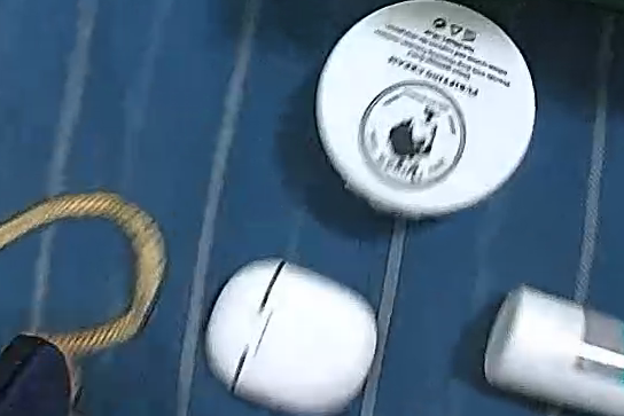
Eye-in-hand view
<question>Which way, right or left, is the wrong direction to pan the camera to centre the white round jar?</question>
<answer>left</answer>
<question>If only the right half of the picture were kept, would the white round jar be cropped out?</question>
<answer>no</answer>
